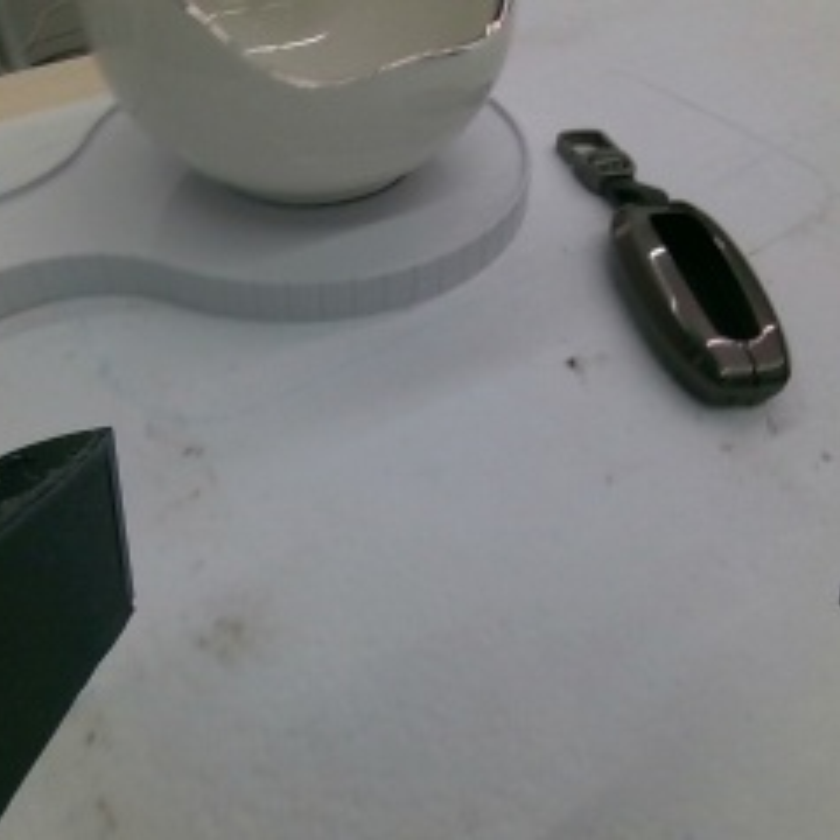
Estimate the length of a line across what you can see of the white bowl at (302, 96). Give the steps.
Real size ≈ 11.0 cm
Edge pixels: (120, 101), (484, 101)
Apparent size = 484 - 120 = 364 px
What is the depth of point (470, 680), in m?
0.17
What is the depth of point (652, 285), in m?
0.24
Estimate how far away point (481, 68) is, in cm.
22.6
